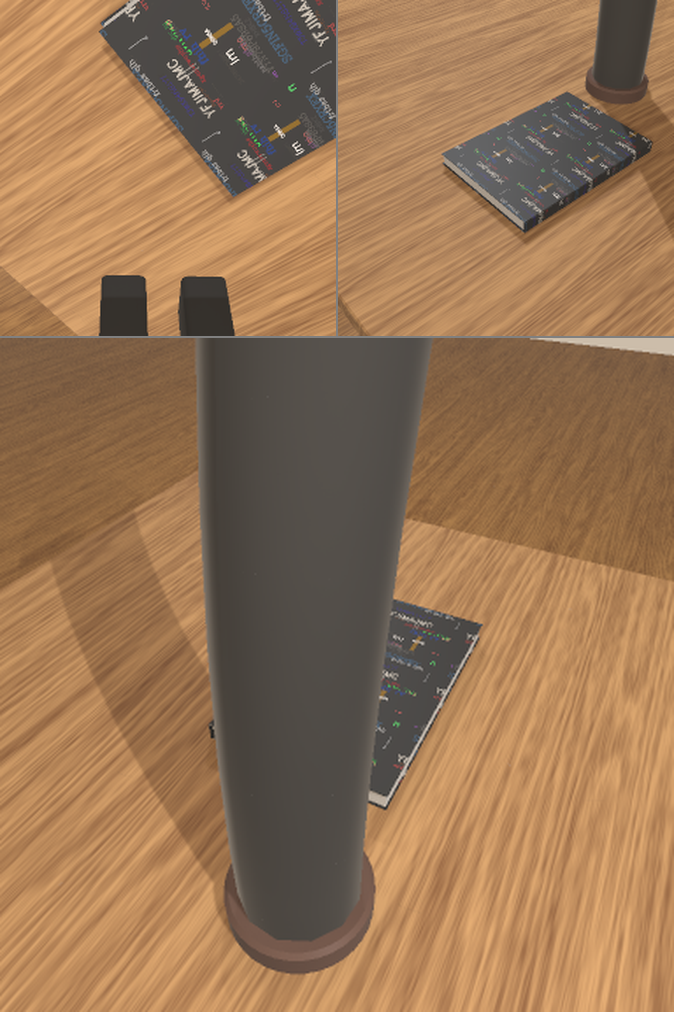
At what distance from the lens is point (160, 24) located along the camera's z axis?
38.6cm

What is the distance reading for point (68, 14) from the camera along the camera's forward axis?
1.303 feet

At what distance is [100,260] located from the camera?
50.0 cm

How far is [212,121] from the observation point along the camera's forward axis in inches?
16.57

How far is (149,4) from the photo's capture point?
0.38m

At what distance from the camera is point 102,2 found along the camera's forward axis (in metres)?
0.39

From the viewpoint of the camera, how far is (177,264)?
50.4 centimetres

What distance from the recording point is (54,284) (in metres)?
0.51
